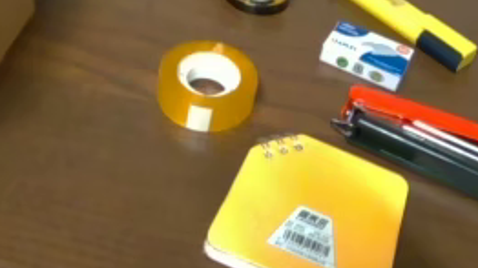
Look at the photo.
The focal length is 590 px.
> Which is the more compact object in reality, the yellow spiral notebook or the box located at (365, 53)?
The box.
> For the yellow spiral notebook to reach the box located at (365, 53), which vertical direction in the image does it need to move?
Up.
